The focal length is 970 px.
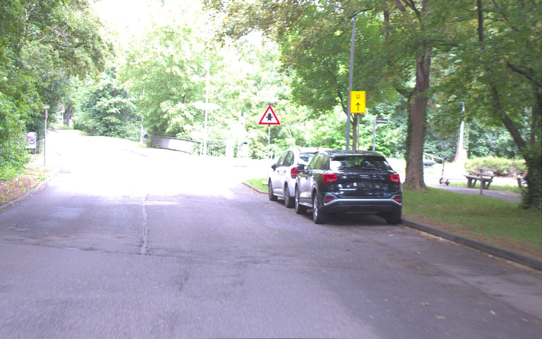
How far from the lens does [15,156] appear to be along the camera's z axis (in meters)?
34.5

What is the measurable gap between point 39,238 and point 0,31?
1284 cm

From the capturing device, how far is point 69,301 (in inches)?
385

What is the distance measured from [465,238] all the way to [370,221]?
4.92 metres

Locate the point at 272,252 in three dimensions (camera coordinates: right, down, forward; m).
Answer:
(0.05, 1.30, 14.77)

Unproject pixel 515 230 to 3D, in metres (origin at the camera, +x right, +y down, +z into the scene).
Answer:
(4.54, 1.19, 17.88)

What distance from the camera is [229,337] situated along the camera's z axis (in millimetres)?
8021

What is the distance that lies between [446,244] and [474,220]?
14.5 ft

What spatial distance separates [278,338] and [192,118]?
2597 inches

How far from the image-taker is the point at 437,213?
72.4 ft

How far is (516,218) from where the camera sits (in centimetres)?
2135

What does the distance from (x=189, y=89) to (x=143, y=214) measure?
2072 inches

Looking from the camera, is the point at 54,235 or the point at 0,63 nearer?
the point at 54,235

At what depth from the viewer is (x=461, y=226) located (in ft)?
62.4

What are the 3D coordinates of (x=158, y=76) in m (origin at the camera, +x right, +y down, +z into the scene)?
(-8.49, -6.83, 74.29)

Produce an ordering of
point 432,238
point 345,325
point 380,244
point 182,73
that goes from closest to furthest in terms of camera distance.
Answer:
point 345,325 → point 380,244 → point 432,238 → point 182,73

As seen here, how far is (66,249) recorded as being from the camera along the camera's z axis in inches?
582

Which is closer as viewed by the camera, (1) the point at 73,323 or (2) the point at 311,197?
(1) the point at 73,323

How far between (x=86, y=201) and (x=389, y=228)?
9407 millimetres

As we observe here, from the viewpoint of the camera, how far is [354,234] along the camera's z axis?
18.1 meters

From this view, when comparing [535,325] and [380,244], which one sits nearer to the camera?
[535,325]

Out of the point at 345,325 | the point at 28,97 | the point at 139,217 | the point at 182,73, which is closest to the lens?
the point at 345,325

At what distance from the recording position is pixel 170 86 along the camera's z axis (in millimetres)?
77294
